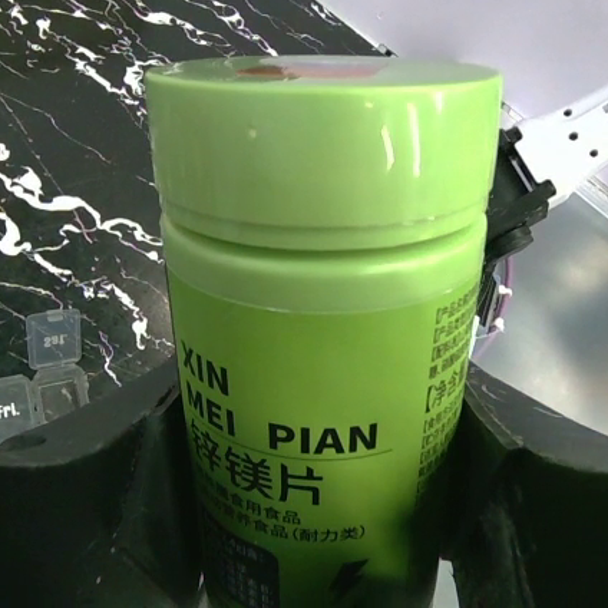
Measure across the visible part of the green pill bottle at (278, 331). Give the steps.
Actual size ≈ 4.5 cm
Edge pixels: (174, 331), (471, 331)
Apparent size = 471 - 174 = 297 px
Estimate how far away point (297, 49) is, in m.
0.580
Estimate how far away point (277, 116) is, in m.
0.060
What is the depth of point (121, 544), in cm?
7.2
